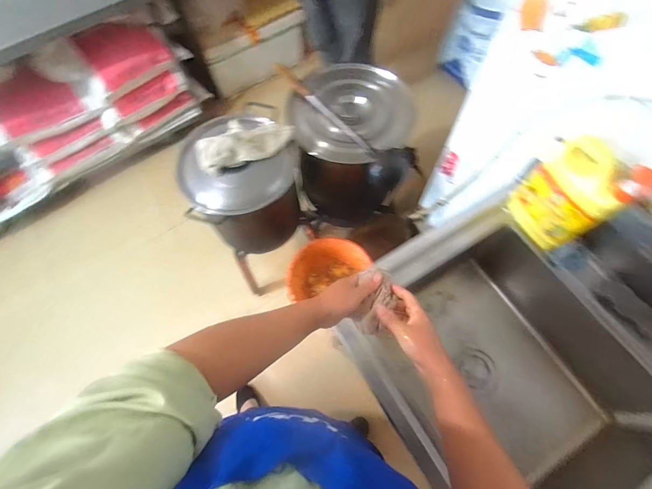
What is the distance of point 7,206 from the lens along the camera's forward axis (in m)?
1.620

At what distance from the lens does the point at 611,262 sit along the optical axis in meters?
0.726

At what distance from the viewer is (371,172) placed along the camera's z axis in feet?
3.126

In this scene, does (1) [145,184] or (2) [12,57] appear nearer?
(2) [12,57]

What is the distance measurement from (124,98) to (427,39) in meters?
1.700

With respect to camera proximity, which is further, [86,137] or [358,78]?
[86,137]

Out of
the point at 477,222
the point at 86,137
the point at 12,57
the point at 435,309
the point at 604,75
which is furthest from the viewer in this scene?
the point at 86,137

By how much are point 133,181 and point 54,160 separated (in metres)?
0.349

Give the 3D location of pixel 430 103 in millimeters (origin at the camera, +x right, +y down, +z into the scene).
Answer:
(690, -929, 2176)

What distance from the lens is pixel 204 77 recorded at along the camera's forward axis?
1.754m

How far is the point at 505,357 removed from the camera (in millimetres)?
897

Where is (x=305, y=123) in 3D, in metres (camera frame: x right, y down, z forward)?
(-0.064, -0.382, 1.043)

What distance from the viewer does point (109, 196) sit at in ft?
5.976

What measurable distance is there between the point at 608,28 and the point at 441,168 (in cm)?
60.0

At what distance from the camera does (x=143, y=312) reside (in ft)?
7.421

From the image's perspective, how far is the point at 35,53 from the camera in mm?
1268

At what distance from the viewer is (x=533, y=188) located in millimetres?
692

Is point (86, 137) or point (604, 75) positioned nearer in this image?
point (604, 75)

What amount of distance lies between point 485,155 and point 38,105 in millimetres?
1731

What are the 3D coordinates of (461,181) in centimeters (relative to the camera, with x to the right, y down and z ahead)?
(42.6, -19.8, 103.8)

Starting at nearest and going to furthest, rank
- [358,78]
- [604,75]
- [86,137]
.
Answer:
[604,75] < [358,78] < [86,137]

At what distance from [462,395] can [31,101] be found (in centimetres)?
184.3

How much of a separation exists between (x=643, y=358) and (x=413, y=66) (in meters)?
1.994
